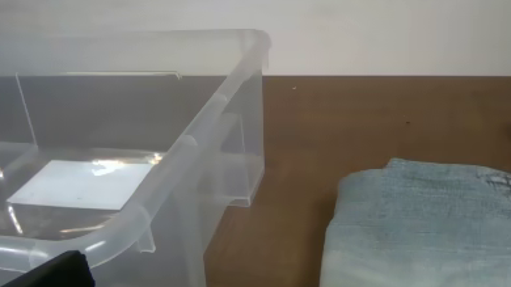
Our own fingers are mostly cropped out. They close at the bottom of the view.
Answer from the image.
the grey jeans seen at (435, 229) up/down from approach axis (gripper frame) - Down 10.7cm.
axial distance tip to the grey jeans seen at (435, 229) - 14.6cm.
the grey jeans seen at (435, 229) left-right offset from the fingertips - Right 9.0cm.
